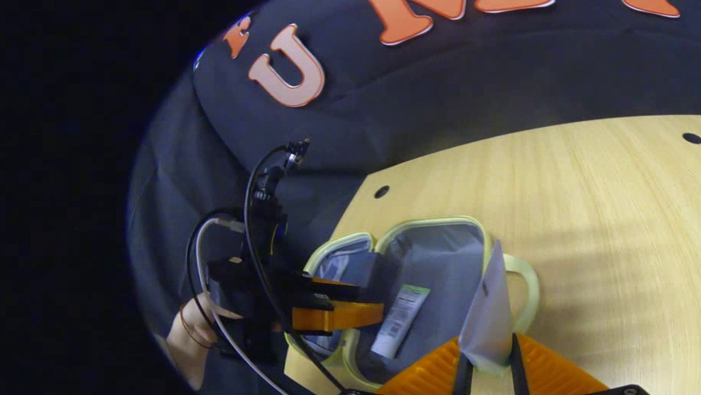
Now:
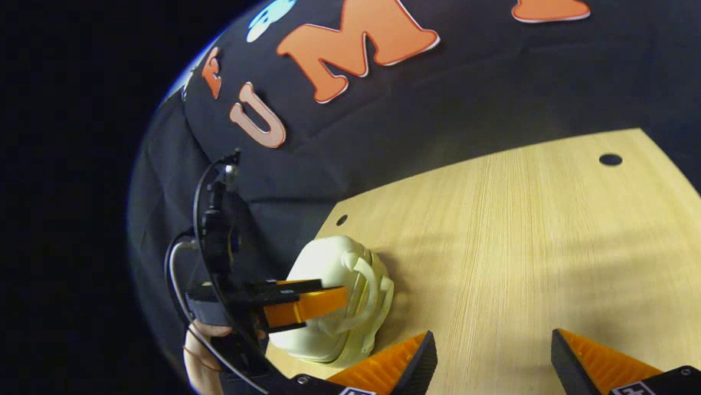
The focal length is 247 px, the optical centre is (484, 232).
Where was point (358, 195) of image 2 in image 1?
[400, 164]
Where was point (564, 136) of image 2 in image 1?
[643, 113]
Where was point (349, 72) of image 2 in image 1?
[438, 13]
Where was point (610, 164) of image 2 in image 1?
[694, 142]
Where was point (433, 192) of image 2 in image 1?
[516, 157]
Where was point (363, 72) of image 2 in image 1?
[457, 15]
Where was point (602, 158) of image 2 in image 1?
[684, 136]
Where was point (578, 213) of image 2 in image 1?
[687, 183]
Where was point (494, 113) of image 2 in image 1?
[588, 81]
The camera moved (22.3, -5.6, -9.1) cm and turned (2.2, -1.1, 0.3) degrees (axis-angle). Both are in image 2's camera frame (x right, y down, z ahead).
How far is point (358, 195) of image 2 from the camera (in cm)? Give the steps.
Same point in image 1: (400, 164)
Lens distortion: too large to triangulate
Depth by eye ~ 82.7 cm
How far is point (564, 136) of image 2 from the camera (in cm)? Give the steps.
Same point in image 1: (643, 113)
Lens distortion: too large to triangulate
Depth by eye ~ 58.3 cm
